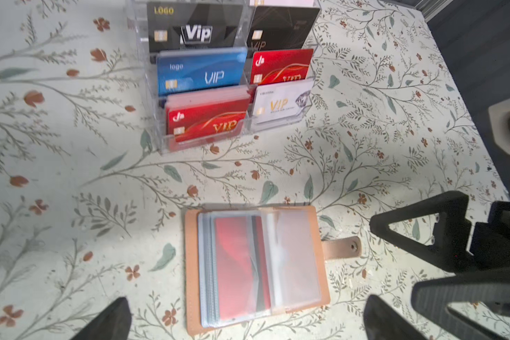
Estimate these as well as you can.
fingertips → the black card at pixel x=281, y=26 - 264 mm
remaining stroke from fingertips to the red credit card at pixel x=277, y=65 - 229 mm
the red credit card at pixel x=277, y=65 left or right of hand - Right
